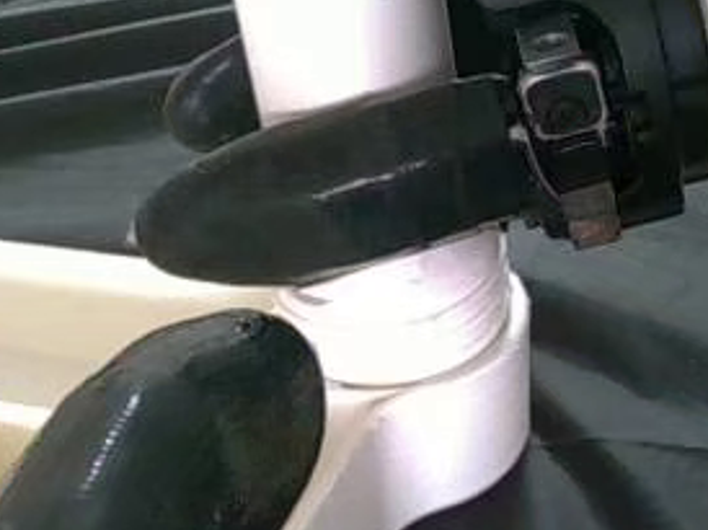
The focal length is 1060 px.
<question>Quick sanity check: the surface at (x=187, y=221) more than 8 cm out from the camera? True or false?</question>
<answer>true</answer>
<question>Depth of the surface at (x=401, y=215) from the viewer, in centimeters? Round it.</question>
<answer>~17 cm</answer>
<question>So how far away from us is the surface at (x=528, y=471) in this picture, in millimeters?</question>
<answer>~244 mm</answer>
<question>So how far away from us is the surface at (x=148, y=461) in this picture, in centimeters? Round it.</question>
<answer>~7 cm</answer>
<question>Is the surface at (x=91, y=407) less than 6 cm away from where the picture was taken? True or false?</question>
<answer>false</answer>
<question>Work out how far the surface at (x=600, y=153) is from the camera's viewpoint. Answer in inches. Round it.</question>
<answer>~7 in</answer>
